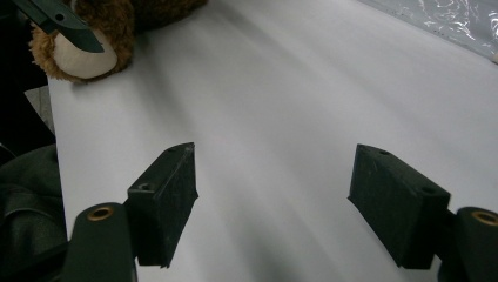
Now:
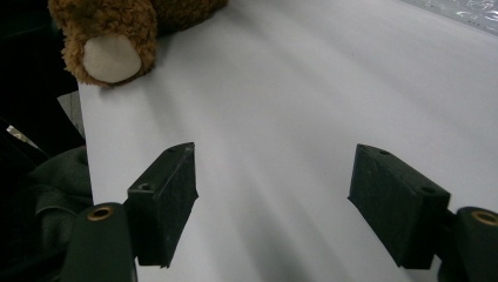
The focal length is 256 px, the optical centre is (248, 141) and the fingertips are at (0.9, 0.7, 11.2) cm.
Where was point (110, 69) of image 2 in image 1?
[84, 65]
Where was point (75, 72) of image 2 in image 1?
[45, 66]
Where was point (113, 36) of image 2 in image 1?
[87, 30]
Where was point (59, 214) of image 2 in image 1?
[31, 216]
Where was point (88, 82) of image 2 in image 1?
[59, 77]
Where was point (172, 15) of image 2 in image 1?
[150, 11]
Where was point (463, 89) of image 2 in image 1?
[430, 95]
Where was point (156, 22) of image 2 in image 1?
[134, 18]
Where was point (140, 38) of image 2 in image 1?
[116, 33]
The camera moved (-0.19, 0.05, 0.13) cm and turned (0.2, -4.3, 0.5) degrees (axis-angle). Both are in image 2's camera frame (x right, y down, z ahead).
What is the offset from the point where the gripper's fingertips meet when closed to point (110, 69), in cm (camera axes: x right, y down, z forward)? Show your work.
In image 1: (84, 65)
Lens distortion: small
Without the rotation = (84, 65) rotated by (-0.2, 4.3, -0.5) degrees = (109, 71)
Shift in y = 71 - 69 = 2 px, too small to triangulate
Depth by eye ≈ 23.2 cm
Right of the camera = (x - centre x) · depth / focal length = (110 - 248) · 23.2 / 256 = -12.5 cm
Down from the camera = (y - centre y) · depth / focal length = (69 - 141) · 23.2 / 256 = -6.5 cm
Offset = (right, down, depth) - fingertips = (-12.5, -6.5, 23.2) - (0.9, 0.7, 11.2) = (-13.4, -7.2, 12.0) cm
Between the fingers? no
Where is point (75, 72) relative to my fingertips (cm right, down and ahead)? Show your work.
In image 1: (45, 66)
Lens distortion: small
Without the rotation = (45, 66) rotated by (-0.2, 4.3, -0.5) degrees = (74, 73)
Shift in x = 74 - 75 = -1 px, too small to triangulate
Depth by eye ≈ 22.6 cm
Right of the camera = (x - centre x) · depth / focal length = (75 - 248) · 22.6 / 256 = -15.3 cm
Down from the camera = (y - centre y) · depth / focal length = (72 - 141) · 22.6 / 256 = -6.1 cm
Offset = (right, down, depth) - fingertips = (-15.3, -6.1, 22.6) - (0.9, 0.7, 11.2) = (-16.2, -6.8, 11.4) cm
Between the fingers? no
